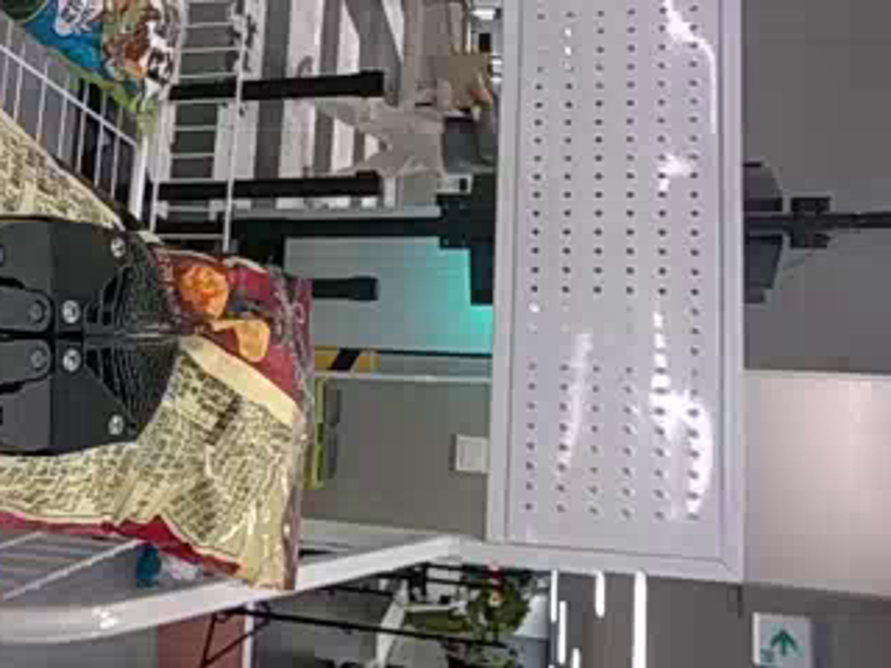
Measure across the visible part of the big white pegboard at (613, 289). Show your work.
Real size ≈ 19.7 cm
Endpoints: (497, 289), (742, 289)
Size in the image = 742 − 497 = 245 px
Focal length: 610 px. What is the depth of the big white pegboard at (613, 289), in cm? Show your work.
Distance from the camera = focal length × real size ÷ size in the image = 610 × 19.7 ÷ 245 = 49.0 cm
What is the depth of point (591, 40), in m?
0.543
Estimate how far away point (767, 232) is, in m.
1.319
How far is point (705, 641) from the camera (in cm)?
278.1
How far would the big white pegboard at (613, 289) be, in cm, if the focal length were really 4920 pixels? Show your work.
Distance from the camera = focal length × real size ÷ size in the image = 4920 × 19.7 ÷ 245 = 395.6 cm
